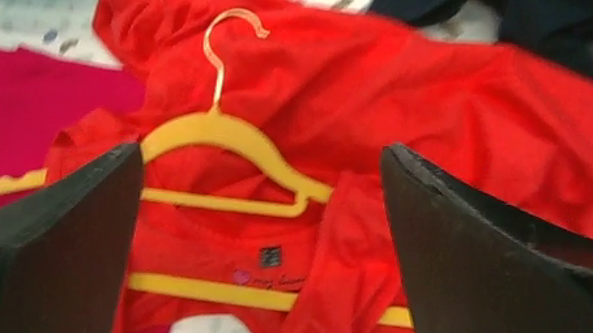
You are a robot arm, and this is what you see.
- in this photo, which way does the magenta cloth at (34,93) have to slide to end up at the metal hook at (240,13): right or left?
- Right
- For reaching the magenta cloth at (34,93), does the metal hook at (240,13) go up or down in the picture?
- Down
